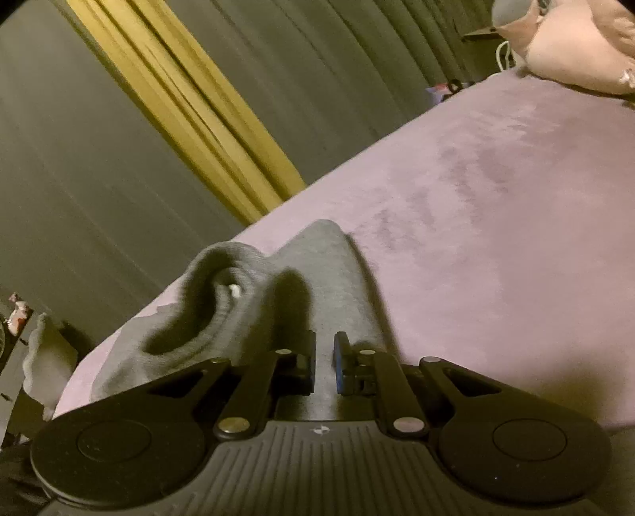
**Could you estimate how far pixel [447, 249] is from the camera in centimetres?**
Roughly 20.8 centimetres

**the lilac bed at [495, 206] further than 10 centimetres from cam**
Yep

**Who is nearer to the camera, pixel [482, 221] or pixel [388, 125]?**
Pixel [482, 221]

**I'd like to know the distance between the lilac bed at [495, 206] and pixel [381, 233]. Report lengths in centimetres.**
Roughly 10.6 centimetres

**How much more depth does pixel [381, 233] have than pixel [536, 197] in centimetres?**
Roughly 7.5 centimetres

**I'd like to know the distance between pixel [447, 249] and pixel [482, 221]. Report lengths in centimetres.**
Roughly 4.0 centimetres

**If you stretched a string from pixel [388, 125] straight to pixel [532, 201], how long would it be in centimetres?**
Roughly 101.5 centimetres

